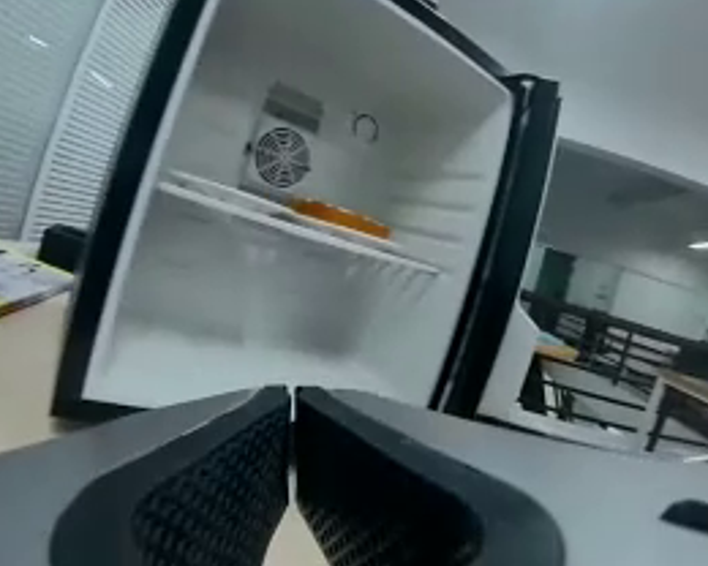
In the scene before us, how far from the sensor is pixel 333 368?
566 millimetres

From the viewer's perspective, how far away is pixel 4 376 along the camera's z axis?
1.043 ft

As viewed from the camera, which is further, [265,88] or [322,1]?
[265,88]

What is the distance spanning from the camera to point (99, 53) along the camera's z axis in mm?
931

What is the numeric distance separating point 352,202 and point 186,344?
1.053 ft

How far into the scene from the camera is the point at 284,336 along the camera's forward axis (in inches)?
24.14

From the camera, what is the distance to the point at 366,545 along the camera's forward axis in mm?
92

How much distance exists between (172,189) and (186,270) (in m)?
0.212

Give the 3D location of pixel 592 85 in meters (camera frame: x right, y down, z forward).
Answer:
(1.836, -1.383, 2.696)

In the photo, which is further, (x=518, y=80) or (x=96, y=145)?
(x=96, y=145)

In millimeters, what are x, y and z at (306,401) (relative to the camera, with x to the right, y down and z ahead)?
(-12, 31, 108)

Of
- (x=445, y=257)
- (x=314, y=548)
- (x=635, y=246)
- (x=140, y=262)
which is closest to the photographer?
(x=314, y=548)

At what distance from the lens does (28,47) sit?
70.8cm

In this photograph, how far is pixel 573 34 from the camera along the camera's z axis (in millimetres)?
2622

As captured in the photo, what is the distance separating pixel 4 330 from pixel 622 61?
12.129ft

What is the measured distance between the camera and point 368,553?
91 mm

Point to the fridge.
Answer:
[292, 224]

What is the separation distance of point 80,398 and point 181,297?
0.789ft
